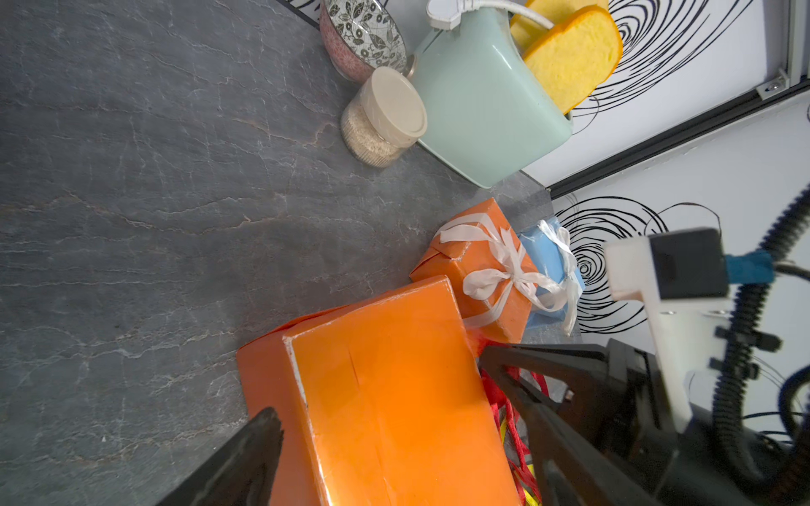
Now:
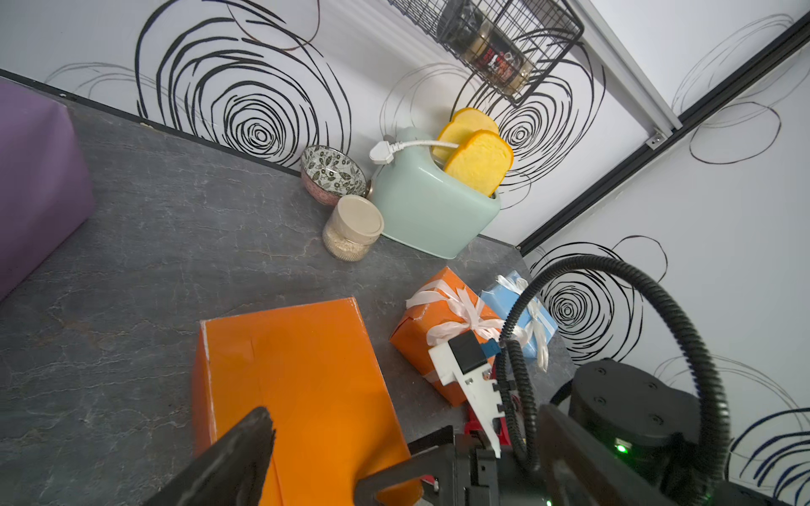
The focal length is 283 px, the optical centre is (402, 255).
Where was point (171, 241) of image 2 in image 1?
[114, 75]
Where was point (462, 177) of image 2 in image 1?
[542, 78]
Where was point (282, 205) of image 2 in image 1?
[288, 63]
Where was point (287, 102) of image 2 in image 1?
out of view
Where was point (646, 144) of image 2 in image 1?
[755, 91]
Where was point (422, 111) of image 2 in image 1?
out of view
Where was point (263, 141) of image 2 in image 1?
out of view
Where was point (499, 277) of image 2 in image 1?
[541, 222]
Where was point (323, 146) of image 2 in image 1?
out of view
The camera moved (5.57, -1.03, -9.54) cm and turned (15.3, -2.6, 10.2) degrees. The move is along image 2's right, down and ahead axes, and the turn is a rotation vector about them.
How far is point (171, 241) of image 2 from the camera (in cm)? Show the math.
Same point in image 1: (114, 75)
Lens distortion: small, but non-square pixels can throw off triangulation
Estimated depth ≈ 33.9 cm
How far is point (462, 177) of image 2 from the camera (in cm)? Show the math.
Same point in image 1: (542, 78)
Lens distortion: small, but non-square pixels can throw off triangulation
Estimated depth ≈ 48.8 cm
